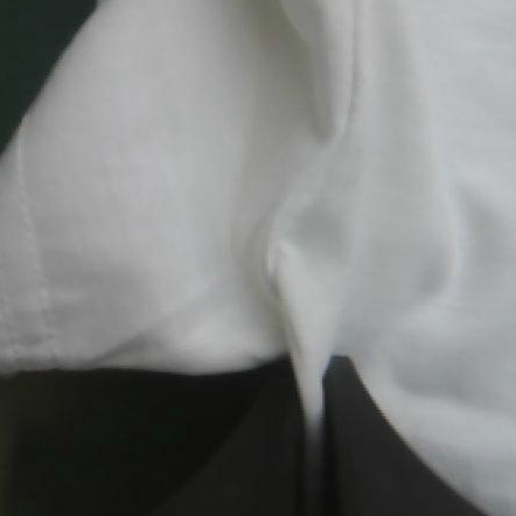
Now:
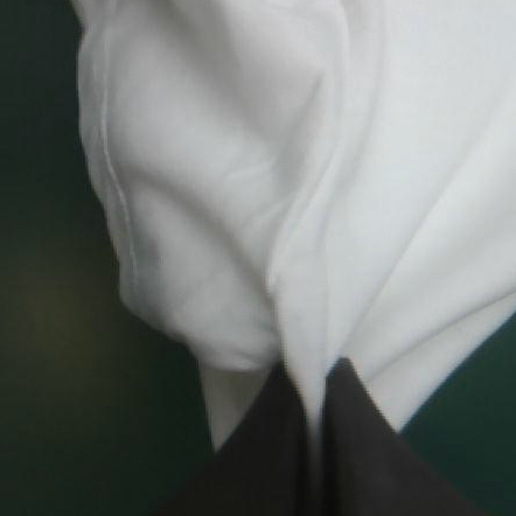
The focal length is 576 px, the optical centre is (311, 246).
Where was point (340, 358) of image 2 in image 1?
moved
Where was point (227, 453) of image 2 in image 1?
on the gripper
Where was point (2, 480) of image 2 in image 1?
out of view
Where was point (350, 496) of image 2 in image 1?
on the gripper
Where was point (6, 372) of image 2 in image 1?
out of view
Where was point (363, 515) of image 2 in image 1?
on the gripper
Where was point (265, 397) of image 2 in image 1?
on the gripper
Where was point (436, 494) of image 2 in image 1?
on the gripper
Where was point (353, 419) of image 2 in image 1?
on the gripper
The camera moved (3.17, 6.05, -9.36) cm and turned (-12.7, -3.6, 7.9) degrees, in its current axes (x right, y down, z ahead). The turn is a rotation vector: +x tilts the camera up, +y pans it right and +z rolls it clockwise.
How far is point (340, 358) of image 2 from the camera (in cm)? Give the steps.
Match in image 1: it moved, so can't triangulate
Depth ≈ 11.4 cm
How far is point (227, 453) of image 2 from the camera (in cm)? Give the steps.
Match in image 1: it moves with the camera, so can't triangulate
Depth ≈ 8.1 cm
